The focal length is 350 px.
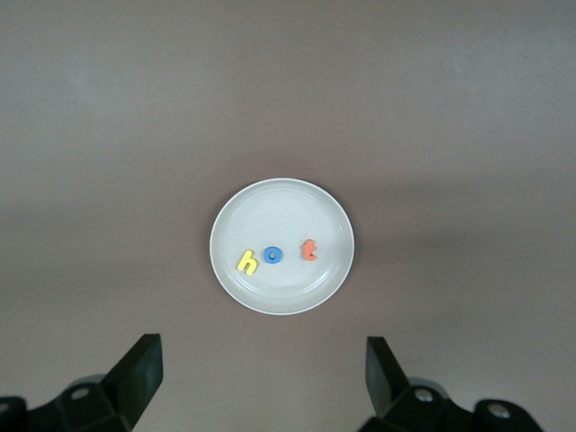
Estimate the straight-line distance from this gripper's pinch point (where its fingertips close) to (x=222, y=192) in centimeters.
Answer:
33.8

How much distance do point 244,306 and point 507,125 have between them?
17.71 inches

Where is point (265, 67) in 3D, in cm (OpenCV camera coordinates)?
(-3.2, -19.0, 44.1)

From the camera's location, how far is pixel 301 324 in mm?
533

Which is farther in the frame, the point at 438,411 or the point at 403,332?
the point at 403,332

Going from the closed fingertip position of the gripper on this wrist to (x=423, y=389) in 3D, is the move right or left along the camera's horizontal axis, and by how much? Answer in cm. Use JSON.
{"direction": "right", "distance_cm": 5.2}

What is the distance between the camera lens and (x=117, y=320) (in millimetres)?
520

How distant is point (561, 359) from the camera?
22.22 inches

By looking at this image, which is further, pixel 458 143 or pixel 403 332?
pixel 403 332

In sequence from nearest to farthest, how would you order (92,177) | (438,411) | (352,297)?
(438,411) < (92,177) < (352,297)

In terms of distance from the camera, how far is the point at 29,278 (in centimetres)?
49.8

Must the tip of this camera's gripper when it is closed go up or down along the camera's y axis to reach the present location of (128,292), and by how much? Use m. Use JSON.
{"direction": "down", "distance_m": 0.050}

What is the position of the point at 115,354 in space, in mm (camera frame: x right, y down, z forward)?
(-270, 211, 534)

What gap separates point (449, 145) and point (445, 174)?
1.55 inches

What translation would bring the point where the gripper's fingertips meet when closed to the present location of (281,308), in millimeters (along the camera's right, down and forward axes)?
(-2, 73, 346)

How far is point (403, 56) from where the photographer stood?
1.456 feet

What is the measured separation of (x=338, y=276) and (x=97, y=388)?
0.41m

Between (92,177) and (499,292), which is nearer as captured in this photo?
(92,177)

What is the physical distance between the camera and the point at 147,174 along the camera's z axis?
0.47 meters

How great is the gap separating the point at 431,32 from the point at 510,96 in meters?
0.14

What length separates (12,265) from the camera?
1.616ft

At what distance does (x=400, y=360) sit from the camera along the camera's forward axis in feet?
1.82

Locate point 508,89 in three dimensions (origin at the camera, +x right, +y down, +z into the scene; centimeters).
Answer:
(28.9, -17.0, 45.8)

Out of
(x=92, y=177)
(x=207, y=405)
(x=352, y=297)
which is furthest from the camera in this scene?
(x=207, y=405)

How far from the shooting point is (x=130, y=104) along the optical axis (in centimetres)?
44.6

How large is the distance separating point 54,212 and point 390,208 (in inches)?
18.39

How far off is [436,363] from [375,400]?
1.647ft
